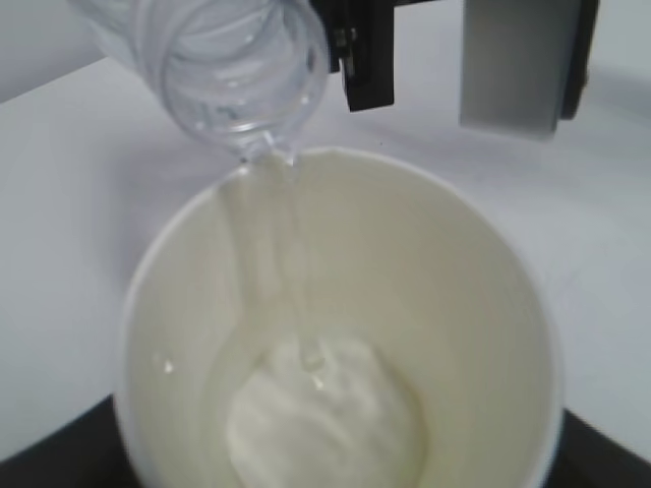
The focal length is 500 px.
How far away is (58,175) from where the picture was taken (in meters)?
0.28

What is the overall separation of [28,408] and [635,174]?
0.31 meters

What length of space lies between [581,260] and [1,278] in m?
0.26

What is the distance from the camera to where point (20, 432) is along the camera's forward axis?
173 mm

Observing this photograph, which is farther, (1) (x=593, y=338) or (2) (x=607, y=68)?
(2) (x=607, y=68)

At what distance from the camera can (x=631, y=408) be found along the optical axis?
0.19m

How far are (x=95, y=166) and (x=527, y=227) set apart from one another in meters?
0.23

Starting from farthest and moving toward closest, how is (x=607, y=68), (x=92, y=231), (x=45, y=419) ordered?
(x=607, y=68)
(x=92, y=231)
(x=45, y=419)

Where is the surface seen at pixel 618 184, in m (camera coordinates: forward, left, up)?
(0.277, -0.160, 0.025)

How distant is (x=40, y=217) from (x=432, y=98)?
0.25 meters

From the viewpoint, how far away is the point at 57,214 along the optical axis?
0.25m

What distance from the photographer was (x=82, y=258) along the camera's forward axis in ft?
0.76

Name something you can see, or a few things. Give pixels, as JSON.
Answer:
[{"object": "cup", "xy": [336, 337]}]

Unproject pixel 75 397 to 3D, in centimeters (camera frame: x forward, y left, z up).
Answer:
(18.4, 9.2, -6.1)

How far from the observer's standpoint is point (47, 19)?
38.2cm

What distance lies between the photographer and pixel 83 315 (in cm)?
21.0

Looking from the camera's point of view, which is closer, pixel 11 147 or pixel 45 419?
pixel 45 419

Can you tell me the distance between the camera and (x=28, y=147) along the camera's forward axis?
0.958ft
